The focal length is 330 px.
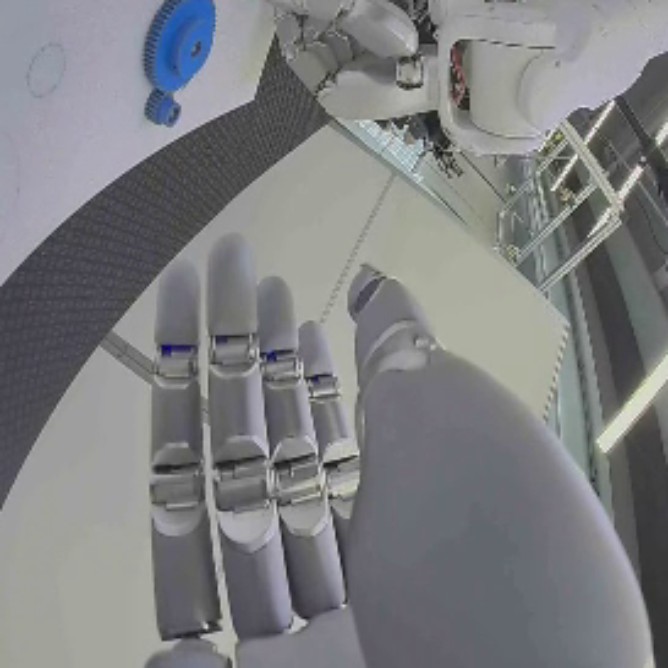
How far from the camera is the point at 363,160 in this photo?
46.64 inches

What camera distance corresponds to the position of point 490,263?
114.4 centimetres

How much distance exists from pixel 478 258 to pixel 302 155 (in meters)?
0.715

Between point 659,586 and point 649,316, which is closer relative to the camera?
point 659,586

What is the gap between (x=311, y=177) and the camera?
1170mm

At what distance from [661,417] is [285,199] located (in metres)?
2.536

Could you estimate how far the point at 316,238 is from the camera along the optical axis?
3.738 ft

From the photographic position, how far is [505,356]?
1.120m

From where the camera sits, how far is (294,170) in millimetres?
1173

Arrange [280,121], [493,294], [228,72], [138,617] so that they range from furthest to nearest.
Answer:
[493,294] → [138,617] → [280,121] → [228,72]

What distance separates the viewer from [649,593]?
1.073 meters

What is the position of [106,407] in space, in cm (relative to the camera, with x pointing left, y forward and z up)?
(73.6, 93.5, -15.4)

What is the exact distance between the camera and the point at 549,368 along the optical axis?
1.118 meters

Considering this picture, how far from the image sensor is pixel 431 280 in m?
1.134

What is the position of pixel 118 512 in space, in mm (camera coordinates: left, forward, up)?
(706, 884, -411)

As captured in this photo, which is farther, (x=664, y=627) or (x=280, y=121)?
(x=664, y=627)

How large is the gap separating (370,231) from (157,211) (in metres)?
0.936

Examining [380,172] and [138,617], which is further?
[380,172]

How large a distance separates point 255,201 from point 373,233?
1.389 ft

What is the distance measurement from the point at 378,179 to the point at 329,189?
0.179 meters

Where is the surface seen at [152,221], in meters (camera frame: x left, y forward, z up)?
(0.163, 0.276, 0.083)

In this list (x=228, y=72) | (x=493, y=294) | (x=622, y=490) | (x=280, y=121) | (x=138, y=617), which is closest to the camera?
(x=228, y=72)

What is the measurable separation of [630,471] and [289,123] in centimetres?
251.9
